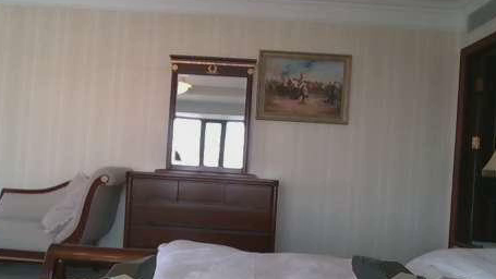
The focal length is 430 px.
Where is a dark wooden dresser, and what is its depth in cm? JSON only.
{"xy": [226, 209], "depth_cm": 315.5}
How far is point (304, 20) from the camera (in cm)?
362.5
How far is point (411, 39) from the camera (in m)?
3.624
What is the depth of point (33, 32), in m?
3.609
